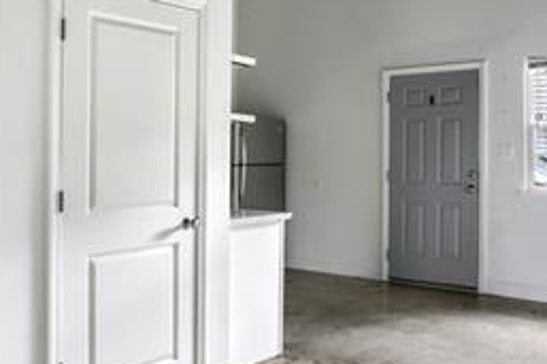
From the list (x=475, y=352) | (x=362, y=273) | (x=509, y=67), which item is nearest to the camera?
(x=475, y=352)

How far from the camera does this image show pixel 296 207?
760cm

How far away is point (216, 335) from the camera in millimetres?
3822

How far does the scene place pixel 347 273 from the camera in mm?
7239

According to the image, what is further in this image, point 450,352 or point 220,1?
point 450,352

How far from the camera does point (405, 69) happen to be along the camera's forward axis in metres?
6.68

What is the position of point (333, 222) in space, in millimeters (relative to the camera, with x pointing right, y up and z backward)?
(655, -438, -7324)

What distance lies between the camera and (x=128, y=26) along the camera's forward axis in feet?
10.6

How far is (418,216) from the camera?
21.9 ft

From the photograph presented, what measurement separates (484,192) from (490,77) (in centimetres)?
108

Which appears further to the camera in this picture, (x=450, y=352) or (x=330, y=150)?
(x=330, y=150)

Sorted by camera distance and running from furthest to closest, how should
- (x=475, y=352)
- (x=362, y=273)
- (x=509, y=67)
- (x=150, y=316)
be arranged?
(x=362, y=273) → (x=509, y=67) → (x=475, y=352) → (x=150, y=316)

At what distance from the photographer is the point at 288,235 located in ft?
25.3

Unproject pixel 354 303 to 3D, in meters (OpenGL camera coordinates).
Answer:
(0.73, -1.09, -6.01)

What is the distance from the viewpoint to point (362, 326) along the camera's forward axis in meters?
5.24

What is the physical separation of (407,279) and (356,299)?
0.87 meters

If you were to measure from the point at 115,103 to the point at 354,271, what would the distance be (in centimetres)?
453

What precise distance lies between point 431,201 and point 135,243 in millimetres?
3973

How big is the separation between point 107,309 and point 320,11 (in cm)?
496

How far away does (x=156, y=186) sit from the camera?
11.2 ft

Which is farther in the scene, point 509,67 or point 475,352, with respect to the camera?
point 509,67

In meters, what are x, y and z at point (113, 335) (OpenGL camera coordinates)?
(-0.79, -0.75, -3.25)

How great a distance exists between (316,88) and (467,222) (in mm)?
2238
